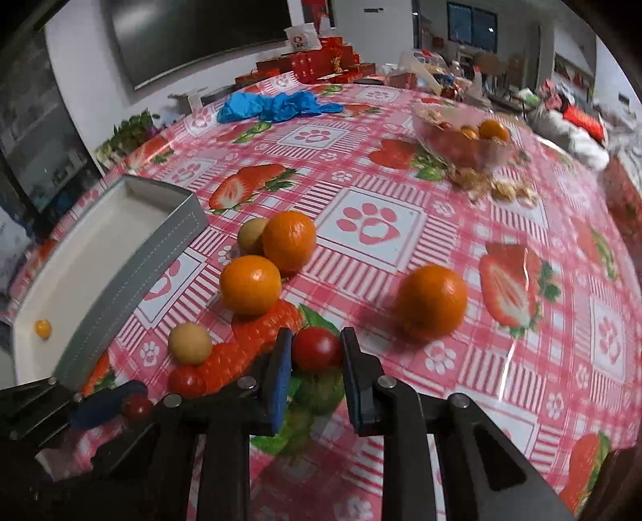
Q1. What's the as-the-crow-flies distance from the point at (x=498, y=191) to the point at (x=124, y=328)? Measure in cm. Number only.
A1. 36.0

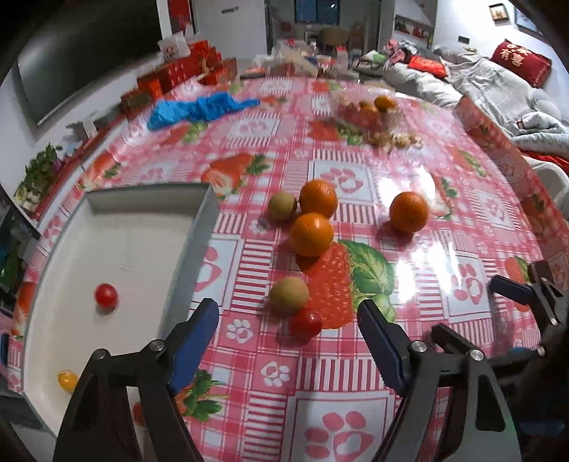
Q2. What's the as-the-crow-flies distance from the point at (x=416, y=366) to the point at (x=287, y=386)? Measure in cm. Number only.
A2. 9.6

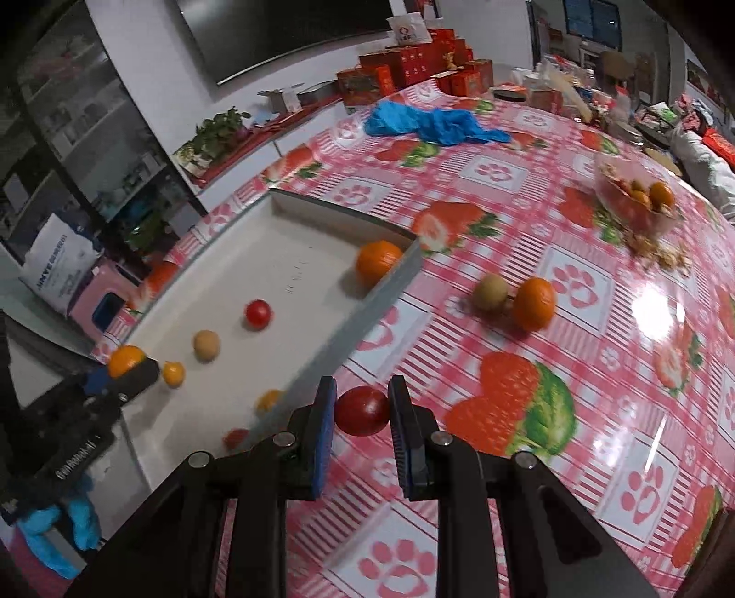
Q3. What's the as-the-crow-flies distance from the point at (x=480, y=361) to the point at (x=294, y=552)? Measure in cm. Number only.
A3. 18.1

